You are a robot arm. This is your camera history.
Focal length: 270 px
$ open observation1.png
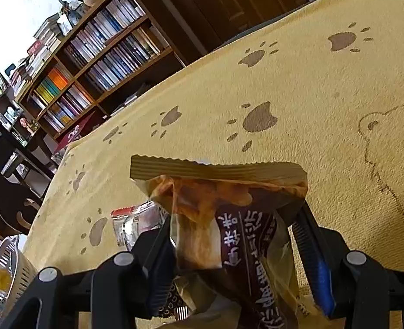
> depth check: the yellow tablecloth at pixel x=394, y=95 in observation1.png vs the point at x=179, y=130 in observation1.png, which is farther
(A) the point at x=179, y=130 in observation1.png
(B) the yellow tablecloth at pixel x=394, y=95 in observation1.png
A
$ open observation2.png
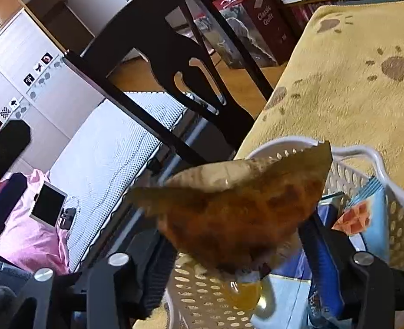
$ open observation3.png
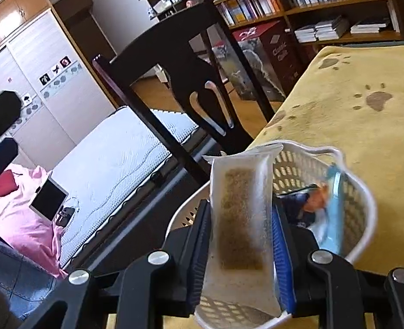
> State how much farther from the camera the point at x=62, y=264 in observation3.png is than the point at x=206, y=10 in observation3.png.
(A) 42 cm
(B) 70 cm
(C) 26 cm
A
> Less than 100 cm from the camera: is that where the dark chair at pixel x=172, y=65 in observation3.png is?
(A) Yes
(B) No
A
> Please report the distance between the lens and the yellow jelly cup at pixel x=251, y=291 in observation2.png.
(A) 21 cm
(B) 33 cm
A
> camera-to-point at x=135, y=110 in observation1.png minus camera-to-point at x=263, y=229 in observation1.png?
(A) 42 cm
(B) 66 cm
A
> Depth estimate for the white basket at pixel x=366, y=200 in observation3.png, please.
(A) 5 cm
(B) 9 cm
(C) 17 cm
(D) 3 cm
C
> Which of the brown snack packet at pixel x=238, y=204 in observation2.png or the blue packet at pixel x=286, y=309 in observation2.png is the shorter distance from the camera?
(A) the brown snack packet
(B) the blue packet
A
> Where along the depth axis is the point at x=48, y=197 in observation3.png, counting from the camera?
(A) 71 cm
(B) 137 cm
B
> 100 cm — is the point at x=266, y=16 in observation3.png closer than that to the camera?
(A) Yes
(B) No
B
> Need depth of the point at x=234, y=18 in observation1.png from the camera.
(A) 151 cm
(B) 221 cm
A
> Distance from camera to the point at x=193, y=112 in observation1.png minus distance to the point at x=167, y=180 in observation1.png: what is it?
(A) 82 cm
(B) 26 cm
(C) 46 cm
B
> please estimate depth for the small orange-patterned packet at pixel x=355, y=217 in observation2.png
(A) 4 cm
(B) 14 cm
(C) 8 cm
B
